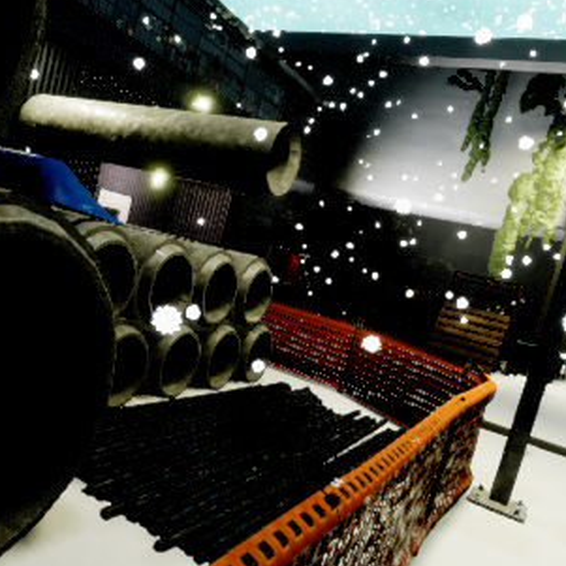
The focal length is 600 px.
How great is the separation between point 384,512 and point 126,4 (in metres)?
12.7

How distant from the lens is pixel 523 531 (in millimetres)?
6042

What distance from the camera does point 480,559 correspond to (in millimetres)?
5069

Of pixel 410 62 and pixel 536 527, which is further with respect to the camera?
pixel 410 62

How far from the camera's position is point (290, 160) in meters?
9.61

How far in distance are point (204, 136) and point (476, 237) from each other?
19712mm

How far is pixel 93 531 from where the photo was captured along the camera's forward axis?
359 centimetres

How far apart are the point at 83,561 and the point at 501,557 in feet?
11.7

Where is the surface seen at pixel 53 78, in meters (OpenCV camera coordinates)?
(-4.53, -4.00, 11.29)

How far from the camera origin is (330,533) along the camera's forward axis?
74.2 inches

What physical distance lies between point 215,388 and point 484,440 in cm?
432

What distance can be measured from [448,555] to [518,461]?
1.88 metres

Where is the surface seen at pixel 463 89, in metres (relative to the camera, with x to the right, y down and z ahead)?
(6.23, -6.95, 23.30)

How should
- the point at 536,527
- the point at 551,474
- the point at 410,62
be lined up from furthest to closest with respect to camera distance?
the point at 410,62
the point at 551,474
the point at 536,527

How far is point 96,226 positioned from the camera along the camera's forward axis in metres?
5.31

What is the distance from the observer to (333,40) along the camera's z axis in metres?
24.3

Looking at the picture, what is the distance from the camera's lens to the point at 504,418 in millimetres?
11255

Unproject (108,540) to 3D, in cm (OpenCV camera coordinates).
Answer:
(-109, 160, 355)

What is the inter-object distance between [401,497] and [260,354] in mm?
6137

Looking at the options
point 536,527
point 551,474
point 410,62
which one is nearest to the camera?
point 536,527

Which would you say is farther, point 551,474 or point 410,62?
point 410,62

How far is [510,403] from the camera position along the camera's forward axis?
1329cm
